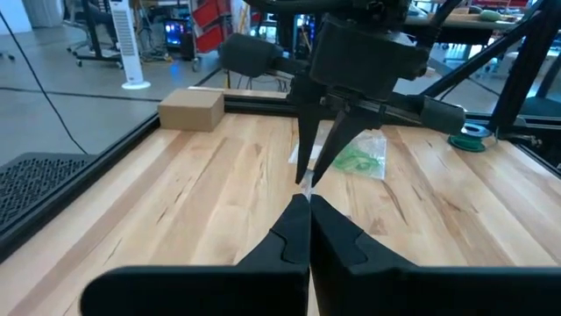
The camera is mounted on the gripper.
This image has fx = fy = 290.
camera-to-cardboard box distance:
54.4 centimeters
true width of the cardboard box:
13.0 centimeters
